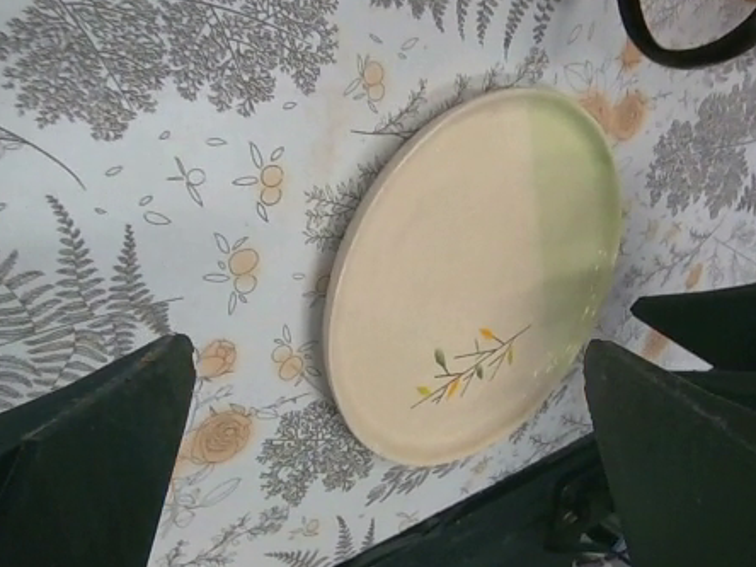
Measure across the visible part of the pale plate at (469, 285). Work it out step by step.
Real span ≈ 20.6 cm
Edges: (376, 452), (567, 98)
Span in the image = √((567 − 376)² + (452 − 98)²) = 402 px
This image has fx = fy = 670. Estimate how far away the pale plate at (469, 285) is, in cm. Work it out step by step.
Depth = focal length × real span / span in the image = 670 × 20.6 / 402 = 34.3 cm
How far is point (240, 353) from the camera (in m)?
0.287
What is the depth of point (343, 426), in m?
0.342
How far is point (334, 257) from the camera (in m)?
0.301
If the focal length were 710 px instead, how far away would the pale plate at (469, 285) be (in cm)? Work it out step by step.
Depth = focal length × real span / span in the image = 710 × 20.6 / 402 = 36.4 cm
